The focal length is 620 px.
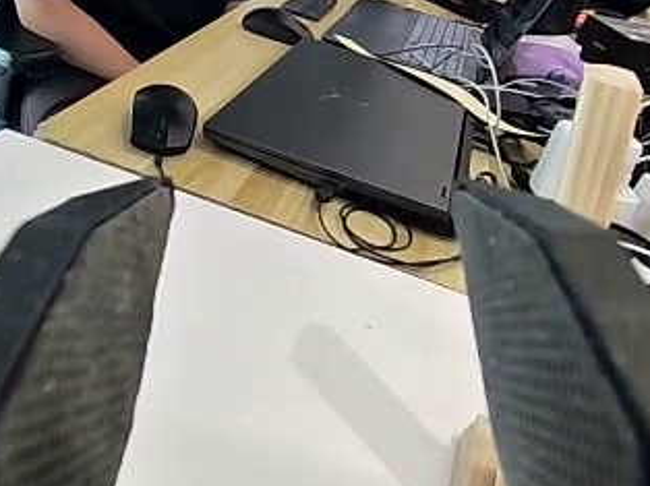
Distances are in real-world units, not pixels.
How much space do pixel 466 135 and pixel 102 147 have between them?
40.5 cm

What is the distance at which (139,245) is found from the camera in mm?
88

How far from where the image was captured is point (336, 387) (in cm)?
38.7

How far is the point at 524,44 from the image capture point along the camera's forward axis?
0.99m

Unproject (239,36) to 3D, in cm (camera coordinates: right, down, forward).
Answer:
(-12.1, -29.2, 85.4)

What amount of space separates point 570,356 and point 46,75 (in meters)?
1.03

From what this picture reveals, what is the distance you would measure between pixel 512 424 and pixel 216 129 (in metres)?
0.53

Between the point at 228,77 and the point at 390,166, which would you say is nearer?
the point at 390,166

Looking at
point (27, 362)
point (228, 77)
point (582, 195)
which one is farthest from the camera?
point (228, 77)

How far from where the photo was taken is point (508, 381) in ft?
0.27

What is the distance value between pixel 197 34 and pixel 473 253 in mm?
798

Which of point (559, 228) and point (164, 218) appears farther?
point (164, 218)

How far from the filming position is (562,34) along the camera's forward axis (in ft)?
3.55

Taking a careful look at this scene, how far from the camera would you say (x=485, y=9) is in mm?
1270

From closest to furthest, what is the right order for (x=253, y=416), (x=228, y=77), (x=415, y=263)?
(x=253, y=416) → (x=415, y=263) → (x=228, y=77)

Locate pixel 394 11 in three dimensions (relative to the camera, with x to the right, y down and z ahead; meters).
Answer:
(0.131, -0.438, 1.145)

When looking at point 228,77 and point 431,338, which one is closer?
point 431,338

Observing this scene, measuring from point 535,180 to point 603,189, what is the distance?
40.3cm

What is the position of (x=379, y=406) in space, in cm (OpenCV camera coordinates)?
(3.2, 9.6, 38.4)

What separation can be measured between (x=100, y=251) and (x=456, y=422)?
34.9cm

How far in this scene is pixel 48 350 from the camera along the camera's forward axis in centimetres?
6.3

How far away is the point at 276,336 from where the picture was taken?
0.41 metres

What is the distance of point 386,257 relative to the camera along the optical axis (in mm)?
519
